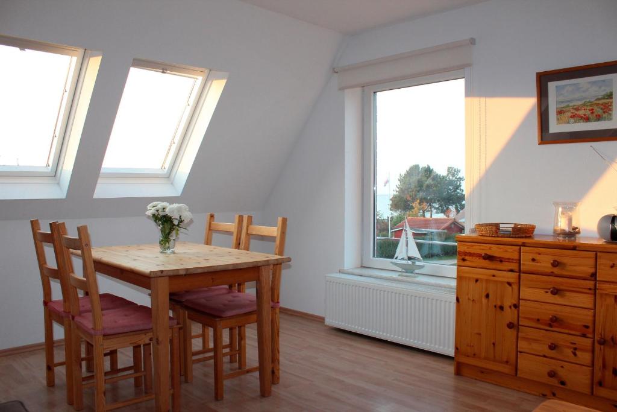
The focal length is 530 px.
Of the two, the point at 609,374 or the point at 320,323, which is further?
the point at 320,323

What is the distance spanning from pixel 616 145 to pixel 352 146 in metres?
1.99

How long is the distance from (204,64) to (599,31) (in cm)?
251

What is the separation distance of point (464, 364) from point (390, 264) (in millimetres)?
1216

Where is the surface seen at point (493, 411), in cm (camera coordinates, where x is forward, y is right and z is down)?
(270, 95, 106)

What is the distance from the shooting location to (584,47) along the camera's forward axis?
308 centimetres

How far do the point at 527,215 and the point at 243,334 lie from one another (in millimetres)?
1947

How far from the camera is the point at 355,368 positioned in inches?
132

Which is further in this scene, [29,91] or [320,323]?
[320,323]

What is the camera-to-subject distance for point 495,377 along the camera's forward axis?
3088 millimetres

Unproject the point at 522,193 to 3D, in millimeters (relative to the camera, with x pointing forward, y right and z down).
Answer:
(3342, 1359, -77)

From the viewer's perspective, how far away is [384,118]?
4.34 m

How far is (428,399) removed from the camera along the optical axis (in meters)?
2.86

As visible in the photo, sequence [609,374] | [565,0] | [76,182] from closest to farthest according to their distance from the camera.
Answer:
1. [609,374]
2. [565,0]
3. [76,182]

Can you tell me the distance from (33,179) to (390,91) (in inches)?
110

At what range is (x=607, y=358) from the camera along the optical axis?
104 inches

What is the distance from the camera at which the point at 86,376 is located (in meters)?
3.22

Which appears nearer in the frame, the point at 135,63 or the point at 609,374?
the point at 609,374

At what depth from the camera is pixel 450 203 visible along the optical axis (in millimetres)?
3895

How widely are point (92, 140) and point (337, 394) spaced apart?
2.31 meters

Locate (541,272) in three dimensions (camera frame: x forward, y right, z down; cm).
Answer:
(287, 127, 36)

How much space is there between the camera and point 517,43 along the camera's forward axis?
3.35 metres

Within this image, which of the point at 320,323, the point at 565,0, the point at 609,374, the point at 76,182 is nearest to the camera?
the point at 609,374
